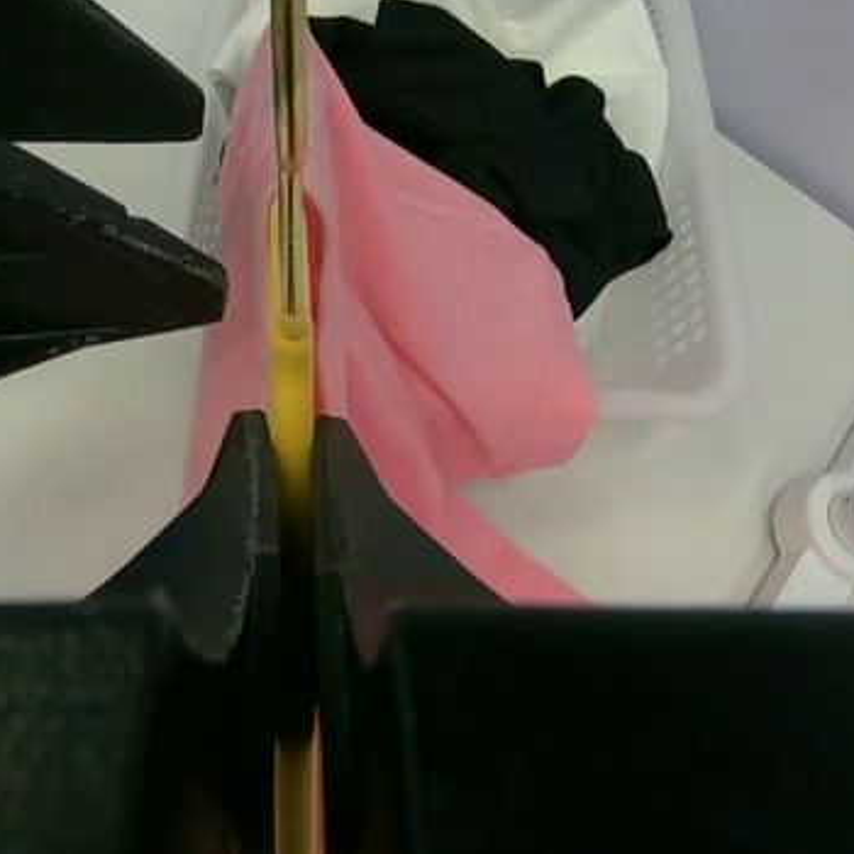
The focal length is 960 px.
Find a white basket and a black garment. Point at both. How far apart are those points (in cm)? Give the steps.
White basket: at (667, 340), depth ≈ 46.1 cm
Black garment: at (472, 108), depth ≈ 42.9 cm
Gap across the image ≈ 14.5 cm
Depth gap = 46.1 - 42.9 = 3.2 cm
Distance = √(gap across the image² + depth gap²) = √(14.5² + 3.2²) = 14.8 cm
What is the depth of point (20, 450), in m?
0.46
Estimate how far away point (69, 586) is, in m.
0.43
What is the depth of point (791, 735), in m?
0.03
